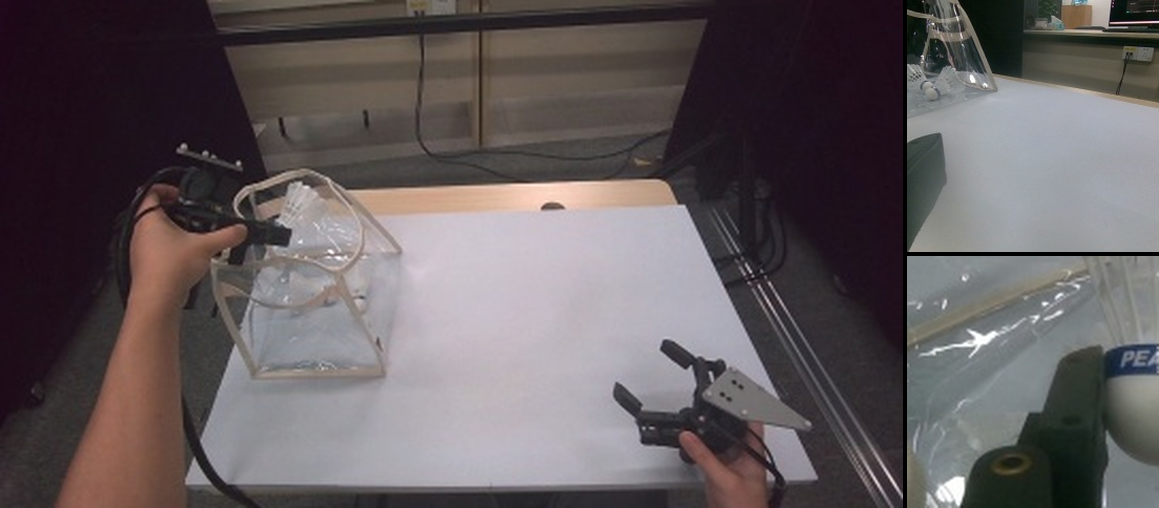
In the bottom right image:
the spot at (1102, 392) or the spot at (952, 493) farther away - The spot at (952, 493)
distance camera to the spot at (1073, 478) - 7.7 centimeters
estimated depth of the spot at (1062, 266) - 35.4 centimeters
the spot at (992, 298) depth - 34.5 centimeters
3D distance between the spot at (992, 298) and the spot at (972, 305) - 1.4 centimeters
